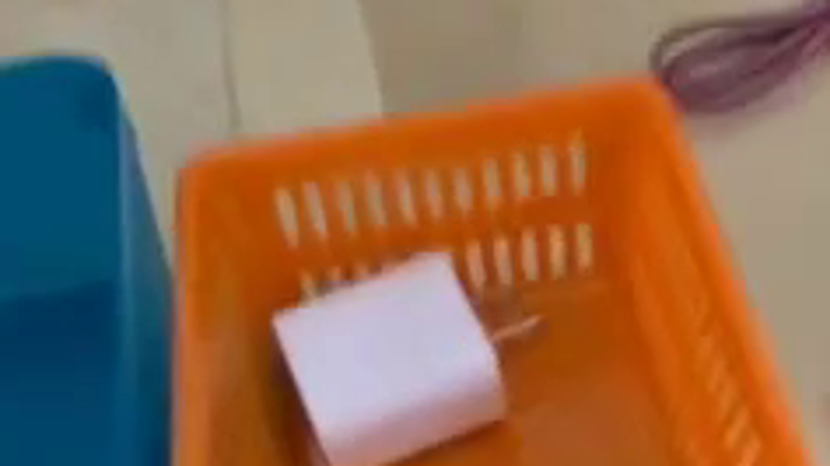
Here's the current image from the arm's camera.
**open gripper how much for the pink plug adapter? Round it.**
approximately 0.04 m

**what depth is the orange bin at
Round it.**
approximately 0.28 m

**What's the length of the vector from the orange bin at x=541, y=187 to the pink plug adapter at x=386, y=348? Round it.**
approximately 0.06 m

